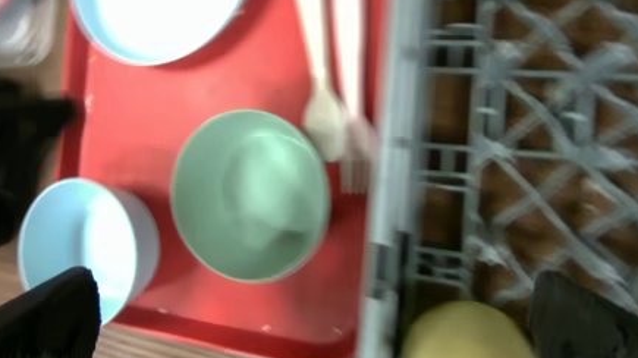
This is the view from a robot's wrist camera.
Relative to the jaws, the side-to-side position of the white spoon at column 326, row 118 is 0.3 inches to the right.
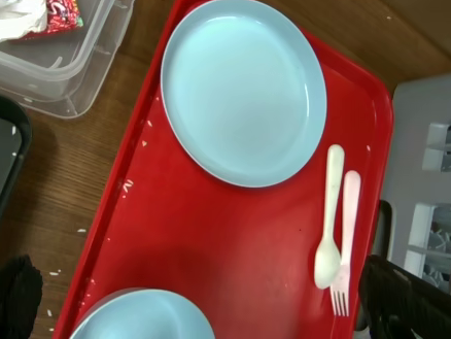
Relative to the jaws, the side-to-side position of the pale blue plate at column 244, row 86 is 1.8 inches to the right.
